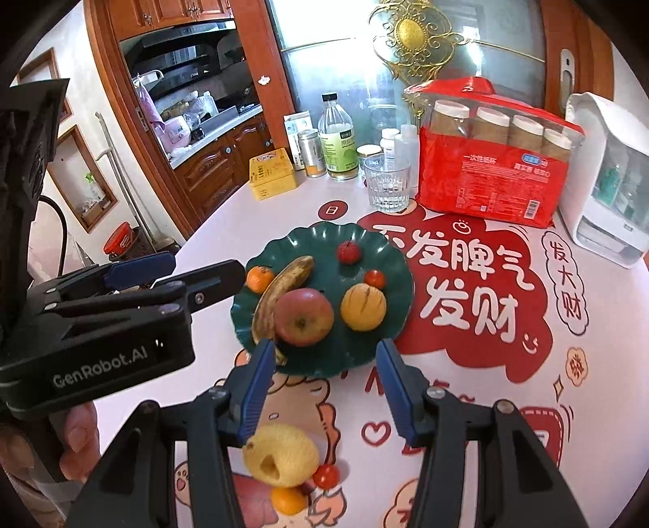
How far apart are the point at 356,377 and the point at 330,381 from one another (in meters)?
0.03

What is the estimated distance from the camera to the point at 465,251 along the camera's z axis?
342mm

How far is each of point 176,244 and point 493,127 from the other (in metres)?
1.59

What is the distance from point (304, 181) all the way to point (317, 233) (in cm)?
23.7

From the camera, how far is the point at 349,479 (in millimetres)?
190

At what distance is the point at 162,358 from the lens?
0.201ft

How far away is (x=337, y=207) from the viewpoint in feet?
1.53

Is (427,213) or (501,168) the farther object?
(427,213)

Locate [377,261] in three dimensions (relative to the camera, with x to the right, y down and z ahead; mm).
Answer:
(73, -25, 342)

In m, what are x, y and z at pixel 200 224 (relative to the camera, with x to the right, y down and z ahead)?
(-0.688, -0.303, 1.215)

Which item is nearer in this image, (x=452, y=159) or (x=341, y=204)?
(x=452, y=159)

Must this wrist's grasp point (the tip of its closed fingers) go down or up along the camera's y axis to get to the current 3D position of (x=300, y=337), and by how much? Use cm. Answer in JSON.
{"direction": "down", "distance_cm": 2.5}

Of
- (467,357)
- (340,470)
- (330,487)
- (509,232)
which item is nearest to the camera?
(330,487)

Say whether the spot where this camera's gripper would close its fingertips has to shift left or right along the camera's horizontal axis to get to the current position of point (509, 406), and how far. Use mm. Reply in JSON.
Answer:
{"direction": "right", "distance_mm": 65}

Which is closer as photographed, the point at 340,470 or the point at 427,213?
the point at 340,470

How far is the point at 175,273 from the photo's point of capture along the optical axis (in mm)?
443

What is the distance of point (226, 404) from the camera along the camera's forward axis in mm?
72

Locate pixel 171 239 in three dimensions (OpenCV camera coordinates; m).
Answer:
(-0.953, -0.251, 1.306)

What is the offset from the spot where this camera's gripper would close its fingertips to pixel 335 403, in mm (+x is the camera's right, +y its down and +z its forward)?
(10, 98, 117)

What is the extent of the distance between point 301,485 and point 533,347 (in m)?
0.32

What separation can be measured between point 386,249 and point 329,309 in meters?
0.13

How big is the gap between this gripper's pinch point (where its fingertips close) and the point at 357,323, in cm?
13.9

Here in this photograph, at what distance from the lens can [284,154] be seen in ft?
1.91

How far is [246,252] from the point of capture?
43.1cm

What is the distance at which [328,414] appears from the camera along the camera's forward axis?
239 millimetres

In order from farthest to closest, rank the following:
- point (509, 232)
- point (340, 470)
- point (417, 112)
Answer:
point (417, 112) > point (509, 232) > point (340, 470)

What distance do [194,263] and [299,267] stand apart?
25.4 centimetres
